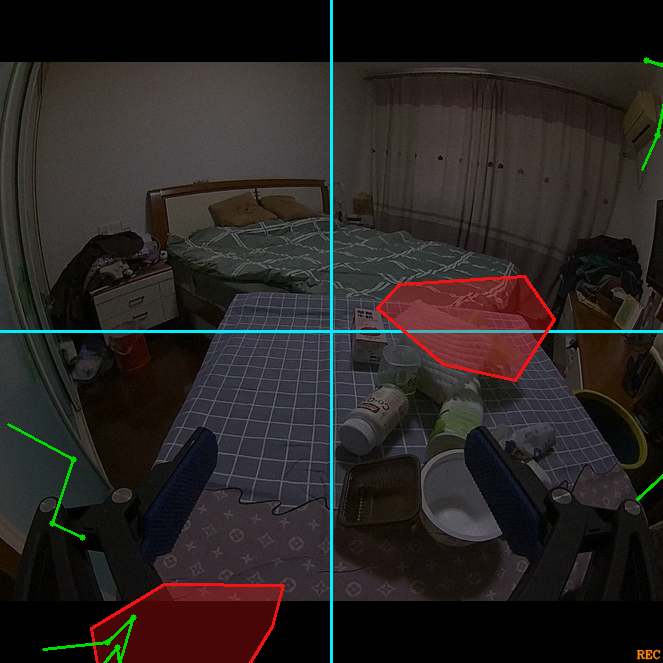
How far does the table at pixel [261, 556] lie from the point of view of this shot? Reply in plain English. By my estimate, the table at pixel [261, 556] is 19.5 cm from the camera.
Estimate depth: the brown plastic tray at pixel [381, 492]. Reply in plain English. Seen from the camera, the brown plastic tray at pixel [381, 492] lies at a depth of 25.3 cm.
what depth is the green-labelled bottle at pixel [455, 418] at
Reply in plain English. Along the camera's viewing axis, the green-labelled bottle at pixel [455, 418] is 28.1 cm out.
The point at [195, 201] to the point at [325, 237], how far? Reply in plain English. The estimated distance from the point at [325, 237] to the point at [195, 201] is 108.3 cm.
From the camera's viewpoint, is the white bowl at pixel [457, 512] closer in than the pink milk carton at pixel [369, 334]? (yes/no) yes
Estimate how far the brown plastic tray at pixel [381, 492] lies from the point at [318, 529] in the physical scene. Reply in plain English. The distance from the point at [318, 529] to the brown plastic tray at pixel [381, 492] is 6.9 cm.
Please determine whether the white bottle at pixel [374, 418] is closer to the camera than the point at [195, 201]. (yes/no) yes
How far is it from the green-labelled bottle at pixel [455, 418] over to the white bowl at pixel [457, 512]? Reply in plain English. The real-world distance between the green-labelled bottle at pixel [455, 418] and the white bowl at pixel [457, 512] is approximately 9.6 cm.
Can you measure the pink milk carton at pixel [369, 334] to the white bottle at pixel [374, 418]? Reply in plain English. Between the pink milk carton at pixel [369, 334] and the white bottle at pixel [374, 418], the distance is 18.5 cm.
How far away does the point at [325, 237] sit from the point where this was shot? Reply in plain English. By my estimate, the point at [325, 237] is 221.9 cm from the camera.
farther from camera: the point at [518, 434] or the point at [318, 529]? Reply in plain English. As for the point at [518, 434] and the point at [318, 529], the farther away is the point at [518, 434].
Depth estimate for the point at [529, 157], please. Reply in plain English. Measured from the camera, the point at [529, 157] is 216.4 cm away.
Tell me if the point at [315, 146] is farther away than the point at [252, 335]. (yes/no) yes
